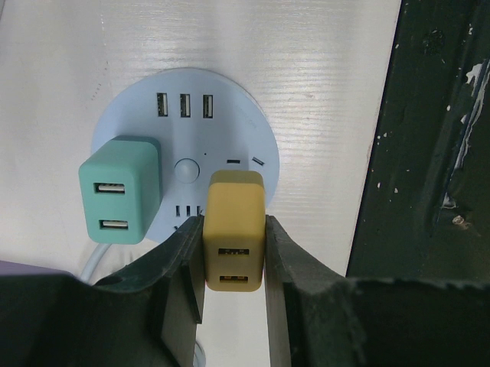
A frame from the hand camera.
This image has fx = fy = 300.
Would pushing the round light-blue socket hub away from the teal plug @ (120, 189) send it rightward in this image?
A. yes
B. no
-> A. yes
If the round light-blue socket hub were pushed toward the left edge of the photo, would it get horizontally farther from the teal plug @ (120, 189)?
A. yes
B. no
-> B. no
